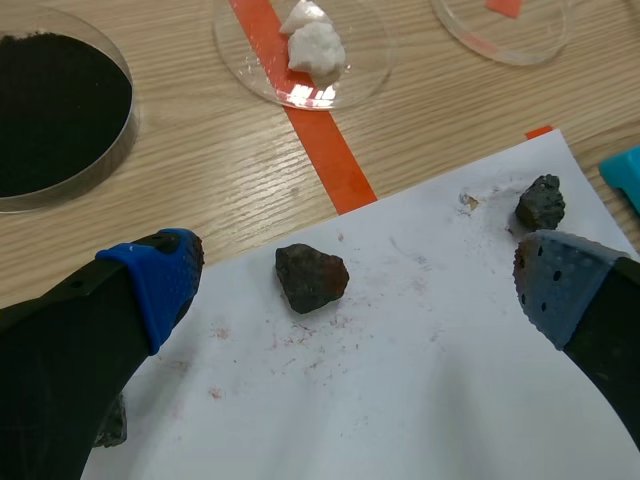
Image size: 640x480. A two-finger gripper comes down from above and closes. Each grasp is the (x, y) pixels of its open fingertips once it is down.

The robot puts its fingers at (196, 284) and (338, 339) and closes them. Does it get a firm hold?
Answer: No

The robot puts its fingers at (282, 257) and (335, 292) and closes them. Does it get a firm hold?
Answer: No

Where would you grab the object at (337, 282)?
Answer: [[252, 240], [365, 309]]

